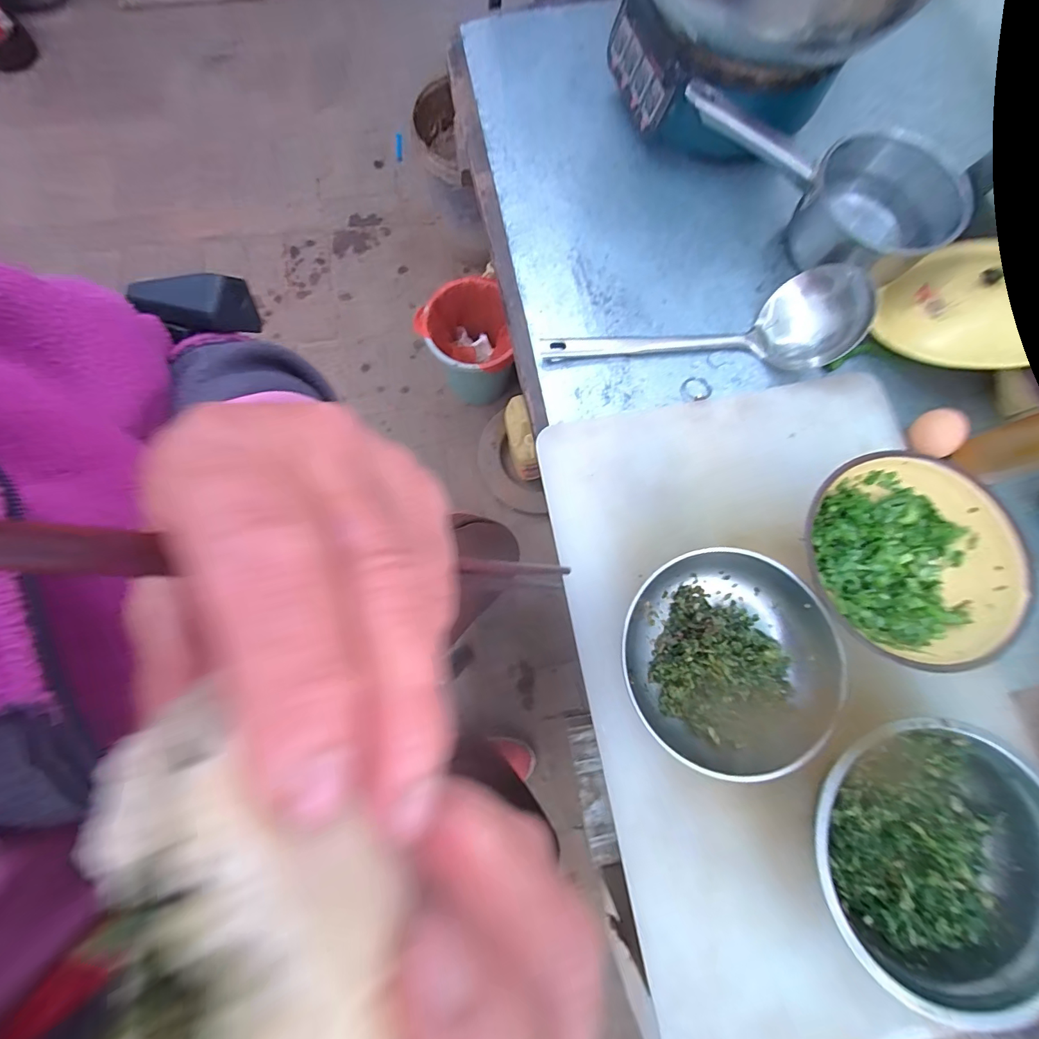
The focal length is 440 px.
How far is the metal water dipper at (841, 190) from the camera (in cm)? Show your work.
Endpoints: (700, 119), (973, 190)
Actual size ≈ 32.6 cm
Apparent size = sqrt((973 - 700)^2 + (190 - 119)^2) = 282 px
Depth = focal length * actual size / apparent size = 440 * 32.6 / 282 = 50.9 cm
